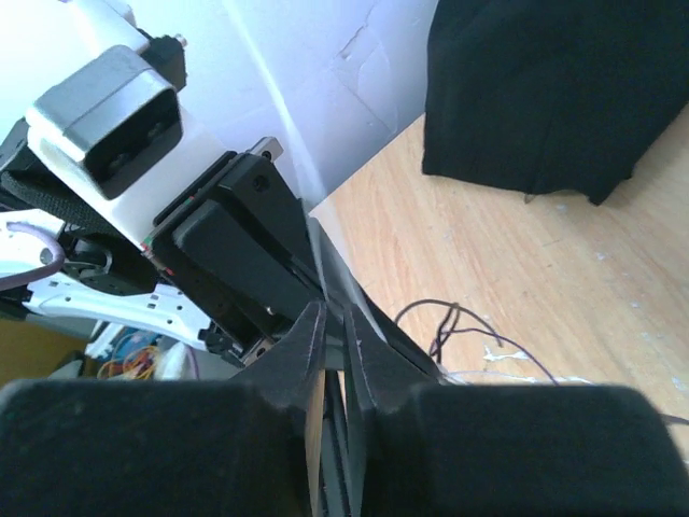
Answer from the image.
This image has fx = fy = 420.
- more distant: the surface at (x=228, y=451) or the surface at (x=153, y=172): surface at (x=153, y=172)
- which nearer the surface at (x=89, y=234) or the surface at (x=629, y=325): surface at (x=89, y=234)
- depth to the surface at (x=19, y=344) (mm): 2017
